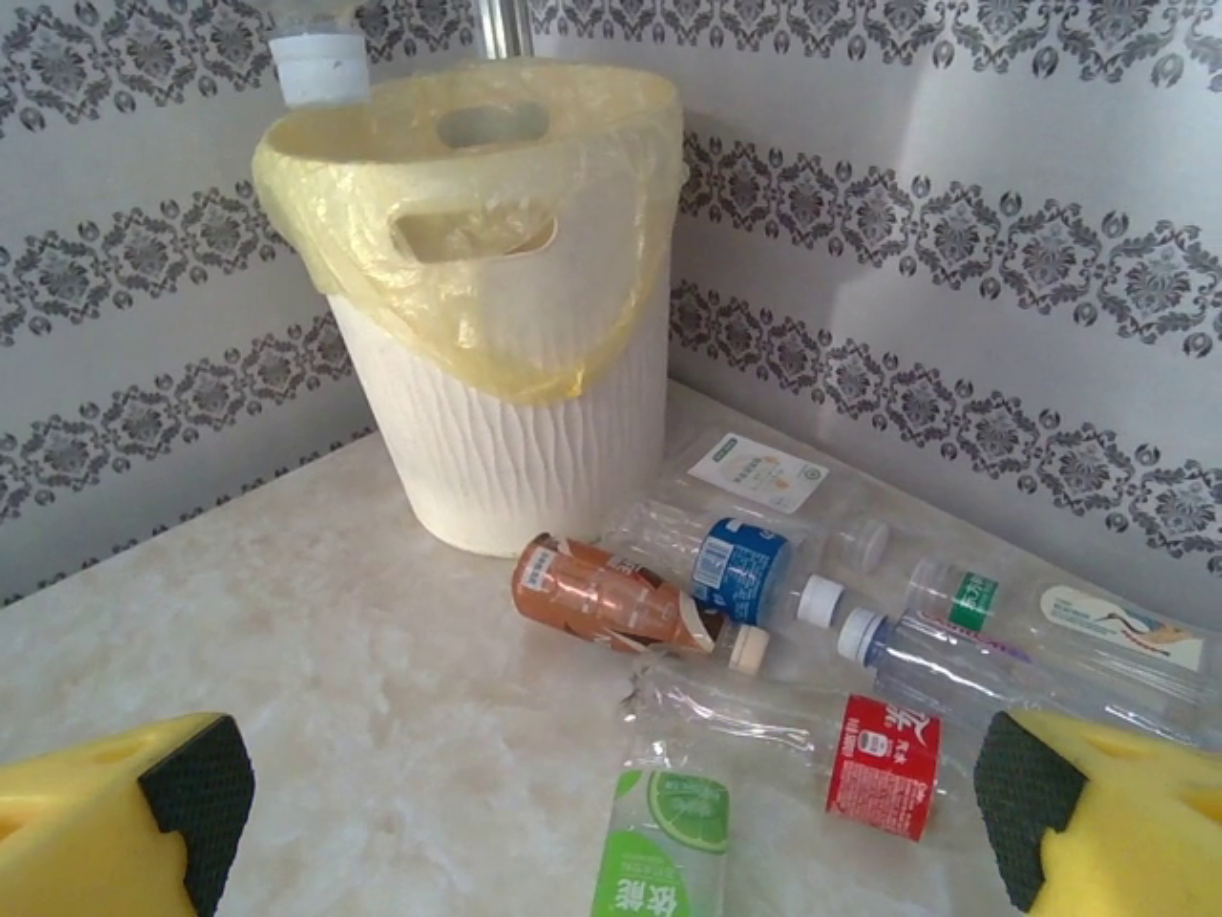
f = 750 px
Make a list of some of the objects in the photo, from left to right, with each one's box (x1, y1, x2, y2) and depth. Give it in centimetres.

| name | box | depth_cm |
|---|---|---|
| white trash bin | [254, 59, 684, 556] | 39.9 |
| yellow plastic bag | [254, 59, 684, 403] | 39.0 |
| clear plastic bottle | [590, 716, 733, 917] | 34.0 |
| clear plastic bottle | [603, 501, 888, 630] | 46.5 |
| clear plastic bottle | [622, 648, 987, 850] | 35.8 |
| clear plastic bottle | [655, 426, 865, 531] | 54.3 |
| clear plastic bottle | [838, 609, 1193, 745] | 41.2 |
| clear plastic bottle | [907, 558, 1222, 745] | 39.5 |

